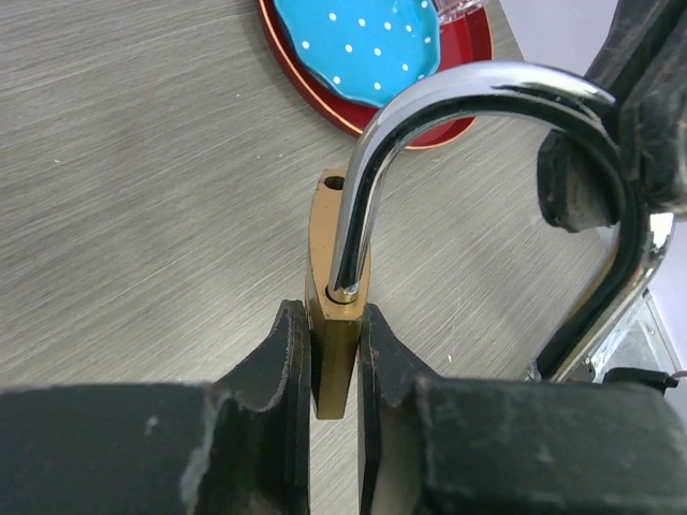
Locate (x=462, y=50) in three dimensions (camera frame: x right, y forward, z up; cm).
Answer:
(14.7, 52.4, 26.2)

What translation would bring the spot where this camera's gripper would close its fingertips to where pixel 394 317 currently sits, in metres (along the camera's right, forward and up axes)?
(0.055, 0.288, -0.041)

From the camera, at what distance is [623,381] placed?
17.56 inches

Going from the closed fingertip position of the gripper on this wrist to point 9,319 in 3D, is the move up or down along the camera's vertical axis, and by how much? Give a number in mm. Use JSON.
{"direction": "down", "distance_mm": 22}

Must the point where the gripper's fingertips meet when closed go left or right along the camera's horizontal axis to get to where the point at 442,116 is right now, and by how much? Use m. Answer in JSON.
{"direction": "right", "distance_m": 0.021}

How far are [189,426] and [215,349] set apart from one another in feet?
1.091

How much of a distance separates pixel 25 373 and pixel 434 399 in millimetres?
338

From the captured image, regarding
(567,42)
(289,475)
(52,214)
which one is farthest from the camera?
(567,42)

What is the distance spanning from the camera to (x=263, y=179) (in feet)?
1.250

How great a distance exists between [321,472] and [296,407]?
345 mm

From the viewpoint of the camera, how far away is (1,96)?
29.1cm

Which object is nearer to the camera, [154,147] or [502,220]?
[154,147]

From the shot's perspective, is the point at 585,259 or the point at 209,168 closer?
the point at 209,168

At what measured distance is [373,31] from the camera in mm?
442

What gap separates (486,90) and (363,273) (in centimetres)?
5.5

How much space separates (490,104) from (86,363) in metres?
0.326

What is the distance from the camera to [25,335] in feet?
0.932

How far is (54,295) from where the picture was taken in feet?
0.966

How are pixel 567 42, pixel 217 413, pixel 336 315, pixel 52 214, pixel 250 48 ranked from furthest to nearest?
pixel 567 42
pixel 250 48
pixel 52 214
pixel 336 315
pixel 217 413

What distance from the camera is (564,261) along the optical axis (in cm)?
59.0

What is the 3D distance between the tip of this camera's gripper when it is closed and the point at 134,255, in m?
0.236

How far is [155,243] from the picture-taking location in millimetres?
331

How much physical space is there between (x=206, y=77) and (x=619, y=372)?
0.516 m

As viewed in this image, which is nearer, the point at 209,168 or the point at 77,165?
the point at 77,165

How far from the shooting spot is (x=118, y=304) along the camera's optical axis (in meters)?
0.314

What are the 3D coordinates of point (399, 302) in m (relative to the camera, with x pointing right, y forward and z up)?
(0.058, 0.443, -0.044)

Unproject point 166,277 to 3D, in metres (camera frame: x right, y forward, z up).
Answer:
(-0.141, 0.333, -0.014)
